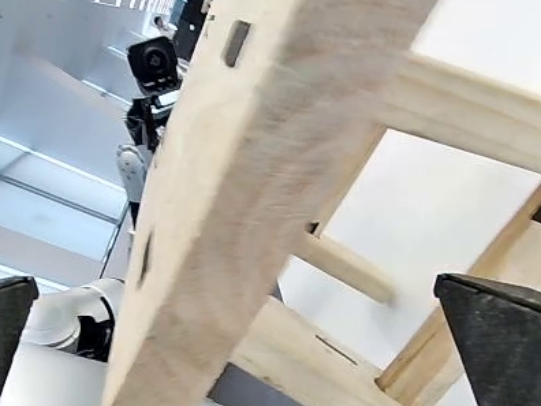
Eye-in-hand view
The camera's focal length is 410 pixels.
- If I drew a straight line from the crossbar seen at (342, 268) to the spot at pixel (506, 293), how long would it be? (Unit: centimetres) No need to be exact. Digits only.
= 29
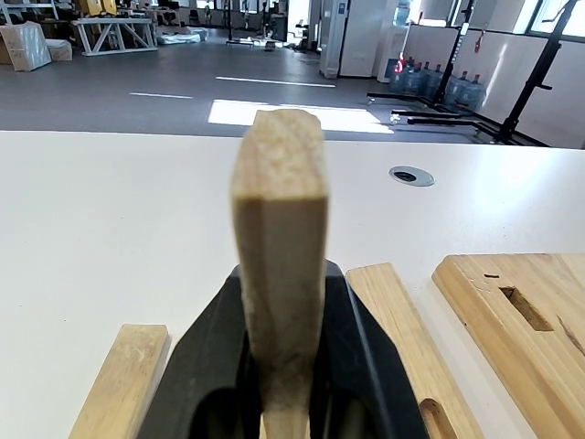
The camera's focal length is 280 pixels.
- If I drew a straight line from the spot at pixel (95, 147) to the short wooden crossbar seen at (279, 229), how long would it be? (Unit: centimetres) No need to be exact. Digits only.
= 44
